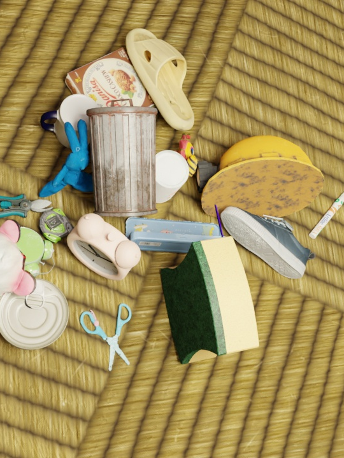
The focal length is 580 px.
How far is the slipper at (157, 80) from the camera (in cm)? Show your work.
Opposite edges: (135, 28), (191, 128)
Physical span parallel to the image plane ≈ 24.4 cm
Span in the image = √((191 - 135)² + (128 - 28)²) = 115 px
Distance = focal length · physical span / span in the image = 580 · 24.4 / 115 = 123.1 cm
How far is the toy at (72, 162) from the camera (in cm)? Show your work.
Opposite edges: (80, 119), (80, 191)
Physical span parallel to the image plane ≈ 13.9 cm
Span in the image = 191 - 119 = 72 px
Distance = focal length · physical span / span in the image = 580 · 13.9 / 72 = 112.0 cm
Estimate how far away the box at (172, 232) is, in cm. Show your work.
Opposite edges: (125, 229), (220, 237)
Physical span parallel to the image plane ≈ 19.6 cm
Span in the image = √((220 - 125)² + (237 - 229)²) = 95 px
Distance = focal length · physical span / span in the image = 580 · 19.6 / 95 = 119.7 cm
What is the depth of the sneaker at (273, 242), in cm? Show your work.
Opposite edges: (224, 209), (305, 269)
Physical span parallel to the image plane ≈ 21.5 cm
Span in the image = √((305 - 224)² + (269 - 209)²) = 101 px
Distance = focal length · physical span / span in the image = 580 · 21.5 / 101 = 123.5 cm
